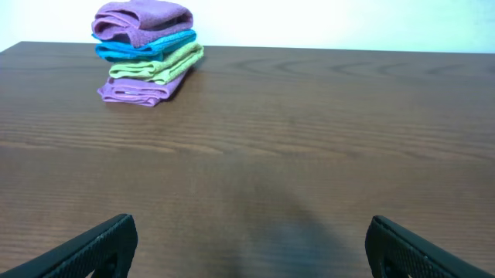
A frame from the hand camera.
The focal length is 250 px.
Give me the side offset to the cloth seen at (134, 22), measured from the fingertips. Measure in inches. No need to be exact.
left: 7
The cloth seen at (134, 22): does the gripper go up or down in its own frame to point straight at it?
up
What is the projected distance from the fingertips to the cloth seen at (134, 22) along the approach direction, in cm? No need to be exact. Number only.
33
